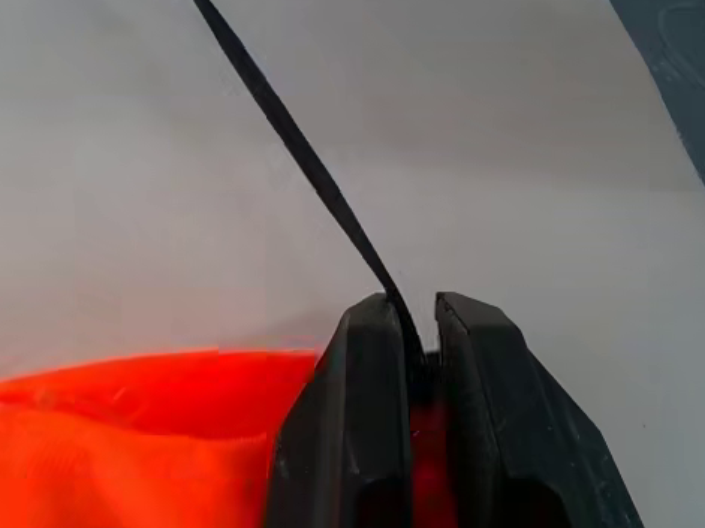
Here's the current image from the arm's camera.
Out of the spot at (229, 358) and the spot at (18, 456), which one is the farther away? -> The spot at (229, 358).
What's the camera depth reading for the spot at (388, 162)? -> 0.149 meters.
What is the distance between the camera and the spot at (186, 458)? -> 0.085 meters.
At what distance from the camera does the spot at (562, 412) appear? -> 0.068 meters.
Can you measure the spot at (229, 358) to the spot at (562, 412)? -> 0.059 meters.
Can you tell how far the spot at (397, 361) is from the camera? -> 0.075 meters.
